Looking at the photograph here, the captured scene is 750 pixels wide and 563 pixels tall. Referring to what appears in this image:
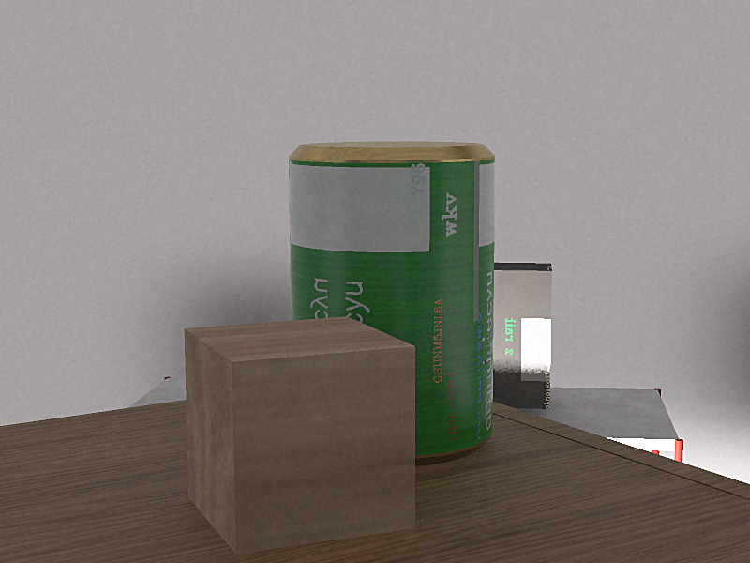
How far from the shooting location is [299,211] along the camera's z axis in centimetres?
43.3

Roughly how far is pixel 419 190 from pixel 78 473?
15.1 centimetres

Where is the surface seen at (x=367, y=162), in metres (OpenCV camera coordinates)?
(-0.003, -0.039, 0.412)

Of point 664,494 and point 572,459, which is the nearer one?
point 664,494

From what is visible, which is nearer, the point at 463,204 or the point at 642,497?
the point at 642,497

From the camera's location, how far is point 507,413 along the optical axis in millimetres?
502

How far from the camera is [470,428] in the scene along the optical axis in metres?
0.436

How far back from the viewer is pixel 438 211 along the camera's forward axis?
16.40 inches

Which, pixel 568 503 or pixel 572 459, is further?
pixel 572 459

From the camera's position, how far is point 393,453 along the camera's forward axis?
1.189 ft

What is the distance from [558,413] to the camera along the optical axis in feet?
4.739

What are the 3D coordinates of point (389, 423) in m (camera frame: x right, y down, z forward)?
(0.004, 0.041, 0.361)

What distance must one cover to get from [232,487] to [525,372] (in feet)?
3.728

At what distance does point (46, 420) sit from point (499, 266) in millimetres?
1027

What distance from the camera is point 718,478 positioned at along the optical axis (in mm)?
415

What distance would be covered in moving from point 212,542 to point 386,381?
0.068 metres

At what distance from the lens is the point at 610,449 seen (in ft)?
1.472
